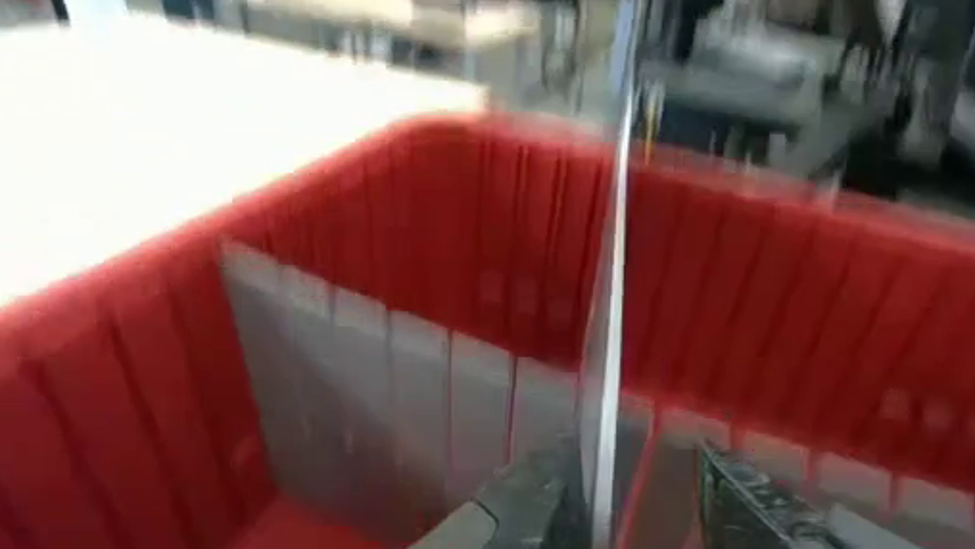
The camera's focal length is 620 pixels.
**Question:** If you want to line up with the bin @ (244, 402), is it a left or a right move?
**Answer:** left

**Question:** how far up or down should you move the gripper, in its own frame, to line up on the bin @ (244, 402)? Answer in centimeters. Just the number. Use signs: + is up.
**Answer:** -8.6

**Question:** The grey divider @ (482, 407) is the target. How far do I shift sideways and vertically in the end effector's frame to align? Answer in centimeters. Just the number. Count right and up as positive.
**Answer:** -5.2, -6.9

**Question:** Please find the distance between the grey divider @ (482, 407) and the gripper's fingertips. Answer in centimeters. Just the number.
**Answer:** 17.9

